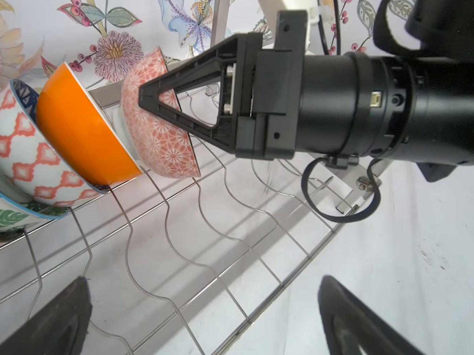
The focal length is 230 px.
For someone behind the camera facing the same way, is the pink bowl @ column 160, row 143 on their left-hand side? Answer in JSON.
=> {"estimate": "yes"}
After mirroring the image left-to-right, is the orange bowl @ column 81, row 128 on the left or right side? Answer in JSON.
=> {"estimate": "right"}
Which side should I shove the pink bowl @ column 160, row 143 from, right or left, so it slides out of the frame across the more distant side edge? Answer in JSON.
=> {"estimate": "left"}
